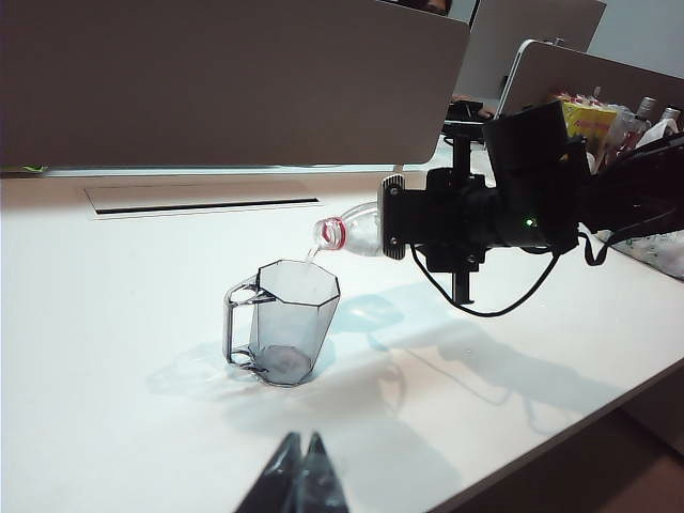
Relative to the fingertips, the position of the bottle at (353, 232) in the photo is higher.
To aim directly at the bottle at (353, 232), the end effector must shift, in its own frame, down.
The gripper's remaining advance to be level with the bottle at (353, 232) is 38.2 cm.
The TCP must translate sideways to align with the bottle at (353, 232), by 0.8 cm to the right.
